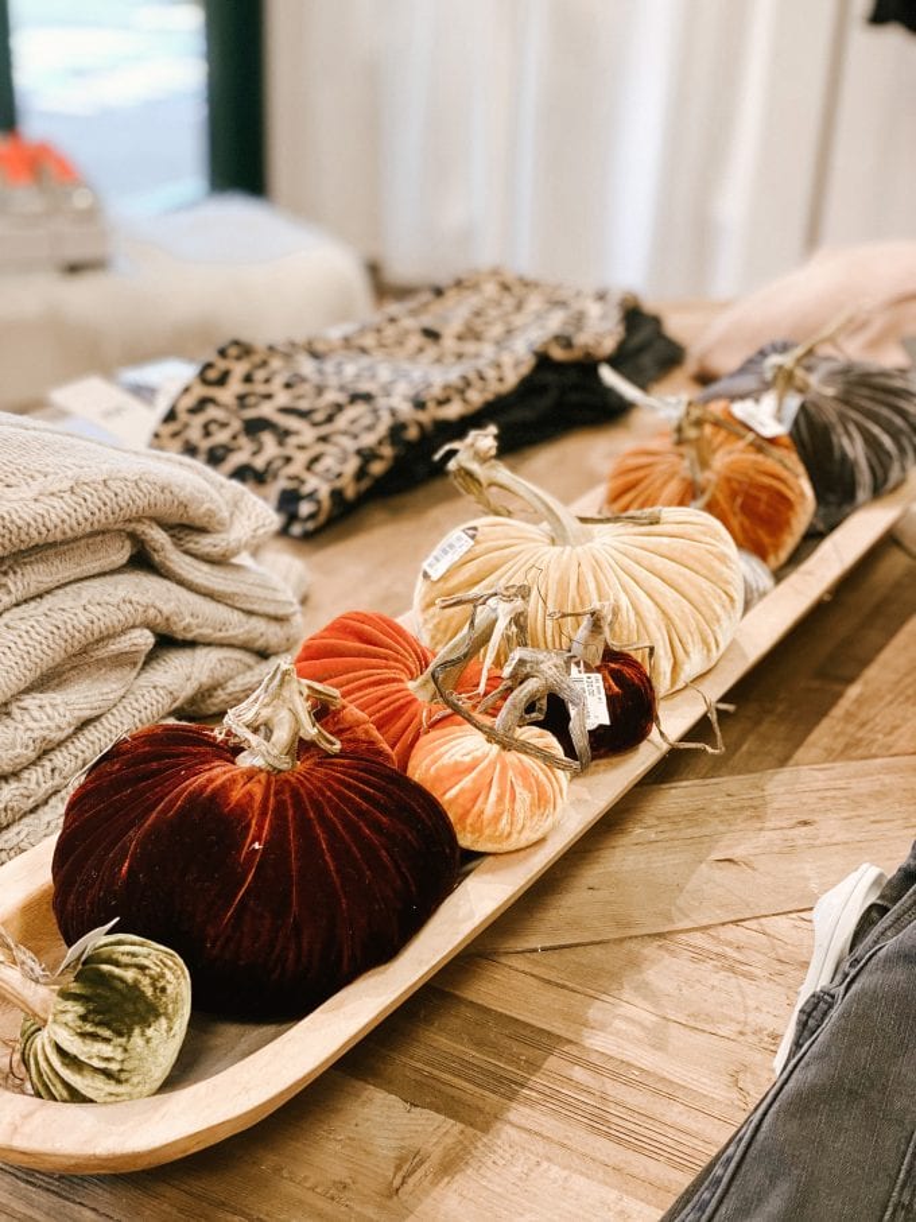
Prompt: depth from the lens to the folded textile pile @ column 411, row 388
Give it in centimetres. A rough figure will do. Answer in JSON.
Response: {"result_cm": 152}

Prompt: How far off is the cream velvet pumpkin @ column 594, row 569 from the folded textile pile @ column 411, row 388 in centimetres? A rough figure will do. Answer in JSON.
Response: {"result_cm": 52}

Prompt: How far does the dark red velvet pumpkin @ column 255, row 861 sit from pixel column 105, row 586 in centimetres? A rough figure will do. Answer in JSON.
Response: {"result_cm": 23}

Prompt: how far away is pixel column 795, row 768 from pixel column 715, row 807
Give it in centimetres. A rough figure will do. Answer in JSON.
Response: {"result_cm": 7}

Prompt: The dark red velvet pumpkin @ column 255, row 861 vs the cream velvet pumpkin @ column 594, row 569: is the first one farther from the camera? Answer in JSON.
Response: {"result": false}

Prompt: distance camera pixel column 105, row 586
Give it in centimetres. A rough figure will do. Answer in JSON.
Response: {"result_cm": 102}

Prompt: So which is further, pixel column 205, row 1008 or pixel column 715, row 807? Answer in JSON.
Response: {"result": "pixel column 715, row 807"}

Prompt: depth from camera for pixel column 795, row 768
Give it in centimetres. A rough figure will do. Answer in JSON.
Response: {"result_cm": 110}

